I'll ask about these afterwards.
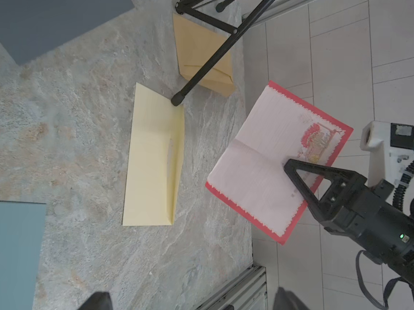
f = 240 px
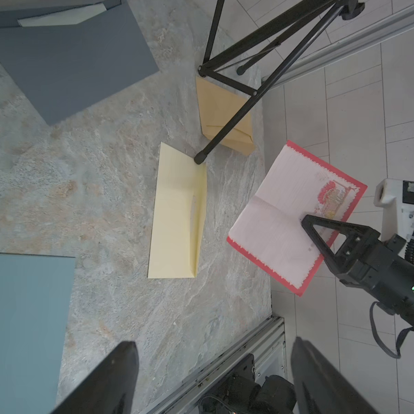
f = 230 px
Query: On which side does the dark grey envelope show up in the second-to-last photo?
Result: Left.
